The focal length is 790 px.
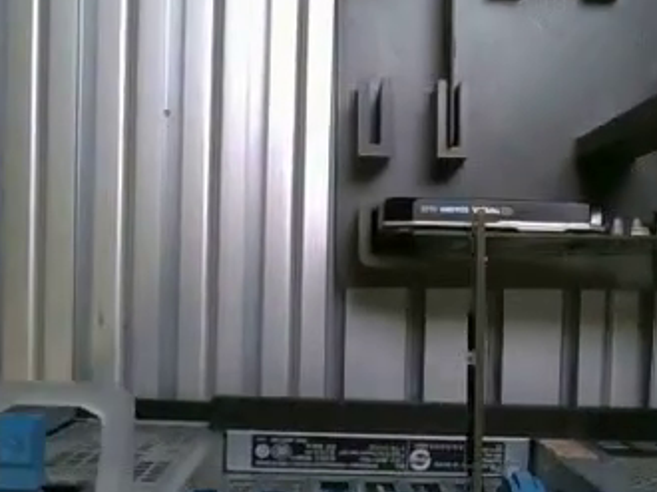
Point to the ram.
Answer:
(476, 377)

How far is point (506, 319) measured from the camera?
0.386 metres

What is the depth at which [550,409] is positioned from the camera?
1.196ft

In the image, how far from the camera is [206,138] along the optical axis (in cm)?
38.7

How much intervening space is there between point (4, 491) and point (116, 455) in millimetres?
34

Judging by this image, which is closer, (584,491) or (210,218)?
(584,491)

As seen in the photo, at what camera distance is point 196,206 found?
0.385 metres

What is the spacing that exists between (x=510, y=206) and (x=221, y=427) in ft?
0.549

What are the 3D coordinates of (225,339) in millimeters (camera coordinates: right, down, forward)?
(-49, 46, 381)

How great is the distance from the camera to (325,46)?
390 mm

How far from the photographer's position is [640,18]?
386 millimetres

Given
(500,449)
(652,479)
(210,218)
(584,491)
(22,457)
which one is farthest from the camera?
(210,218)

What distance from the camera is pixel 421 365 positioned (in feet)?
1.259

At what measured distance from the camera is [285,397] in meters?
0.381

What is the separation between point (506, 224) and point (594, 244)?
4.4 centimetres

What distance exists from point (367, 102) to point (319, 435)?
0.515 feet

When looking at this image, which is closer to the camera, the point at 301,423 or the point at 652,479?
the point at 652,479

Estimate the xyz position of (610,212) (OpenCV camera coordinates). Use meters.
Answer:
(0.139, -0.017, 0.380)
